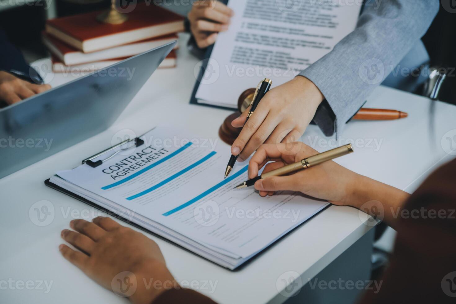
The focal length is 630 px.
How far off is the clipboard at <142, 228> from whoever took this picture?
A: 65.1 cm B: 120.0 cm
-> A
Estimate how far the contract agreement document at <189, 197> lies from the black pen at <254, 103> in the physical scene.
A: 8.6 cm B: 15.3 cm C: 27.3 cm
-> B
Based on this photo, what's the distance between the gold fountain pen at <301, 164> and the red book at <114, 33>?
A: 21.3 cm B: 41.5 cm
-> B
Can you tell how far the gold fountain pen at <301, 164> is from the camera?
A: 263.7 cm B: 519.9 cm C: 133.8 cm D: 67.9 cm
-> D
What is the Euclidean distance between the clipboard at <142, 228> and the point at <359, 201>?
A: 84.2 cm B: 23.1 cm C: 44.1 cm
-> B
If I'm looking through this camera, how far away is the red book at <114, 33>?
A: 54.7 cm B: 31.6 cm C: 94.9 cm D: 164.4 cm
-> C
